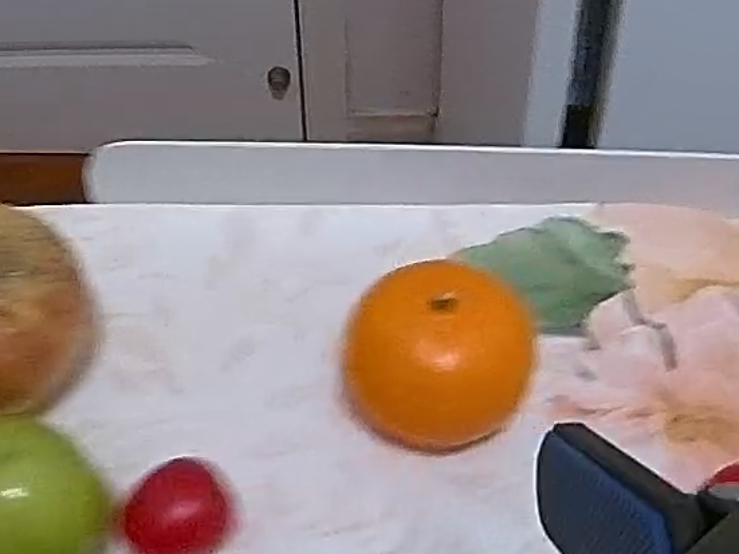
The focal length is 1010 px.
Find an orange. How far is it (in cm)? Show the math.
Pixel: (436, 346)
Edges: (407, 446), (468, 264)
Apparent size = sqrt((468 - 407)^2 + (446 - 264)^2) = 192 px
Actual size ≈ 5.9 cm
Distance = focal length * actual size / apparent size = 1010 * 5.9 / 192 = 31.0 cm
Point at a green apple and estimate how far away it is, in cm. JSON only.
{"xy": [34, 527], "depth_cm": 26.4}
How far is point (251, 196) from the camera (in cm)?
39.0
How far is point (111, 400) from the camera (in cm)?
33.9
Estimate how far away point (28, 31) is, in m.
1.441
